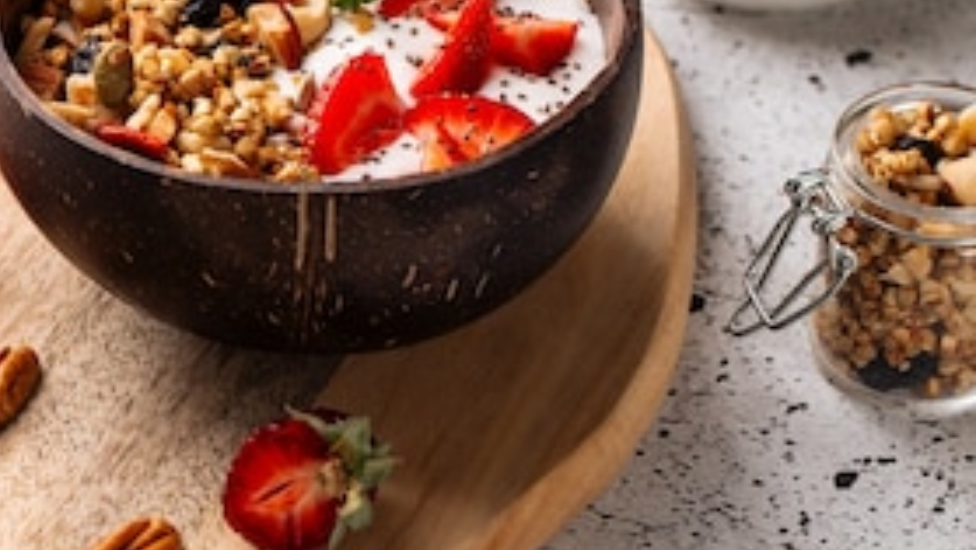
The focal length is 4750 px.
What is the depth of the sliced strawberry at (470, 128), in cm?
92.8
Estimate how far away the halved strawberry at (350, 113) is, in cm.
93.5
